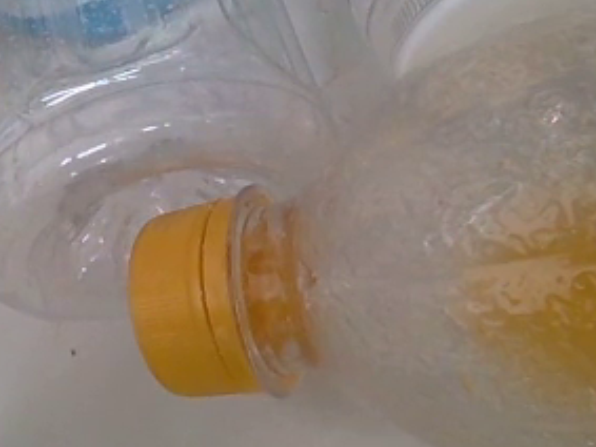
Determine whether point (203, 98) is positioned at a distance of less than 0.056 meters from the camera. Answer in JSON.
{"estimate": false}
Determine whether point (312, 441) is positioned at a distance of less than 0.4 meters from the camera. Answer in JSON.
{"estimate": true}
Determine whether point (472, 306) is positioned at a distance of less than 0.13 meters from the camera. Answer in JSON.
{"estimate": true}
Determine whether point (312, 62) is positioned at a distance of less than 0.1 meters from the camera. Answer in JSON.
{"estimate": false}
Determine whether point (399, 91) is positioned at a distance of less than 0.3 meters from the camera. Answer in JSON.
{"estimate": true}
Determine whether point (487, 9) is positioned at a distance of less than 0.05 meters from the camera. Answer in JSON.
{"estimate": false}
